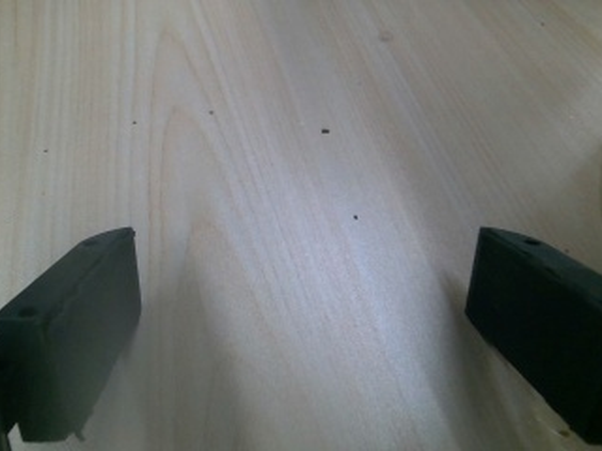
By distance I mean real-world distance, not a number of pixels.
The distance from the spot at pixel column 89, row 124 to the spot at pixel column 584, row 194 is 15.1 cm.
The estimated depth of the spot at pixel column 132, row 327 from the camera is 9.5 cm.
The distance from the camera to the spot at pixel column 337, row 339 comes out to 9.9 cm.
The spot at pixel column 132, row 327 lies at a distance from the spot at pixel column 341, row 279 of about 5.3 cm.
